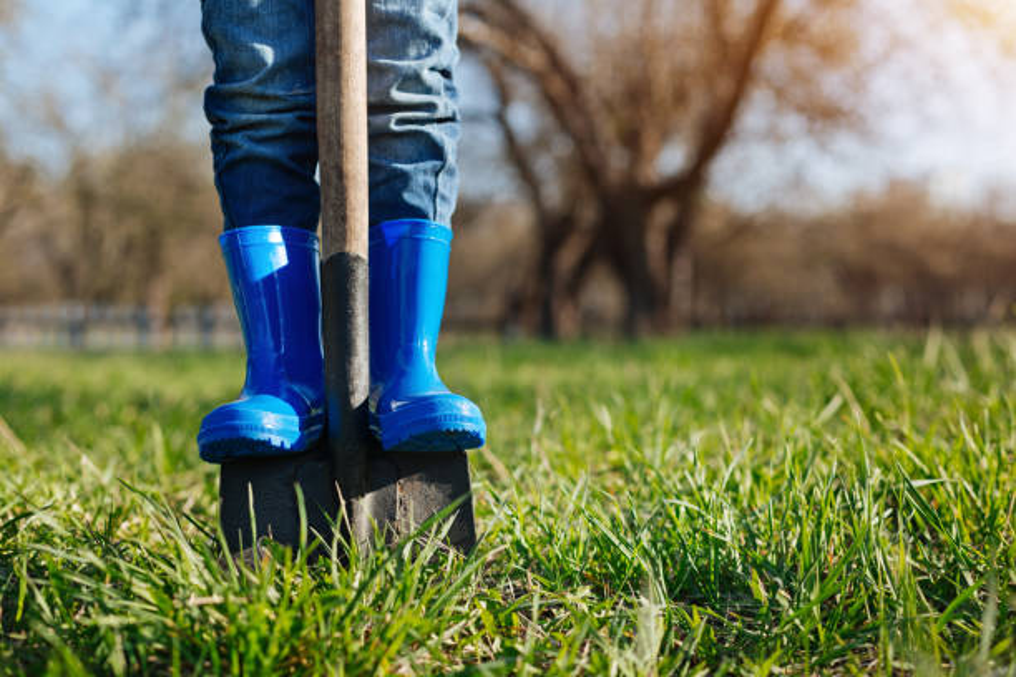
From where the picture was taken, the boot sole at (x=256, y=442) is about 0.788m away.
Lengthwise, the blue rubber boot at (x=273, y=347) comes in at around 0.205m.
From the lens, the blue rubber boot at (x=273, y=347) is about 0.868m away.
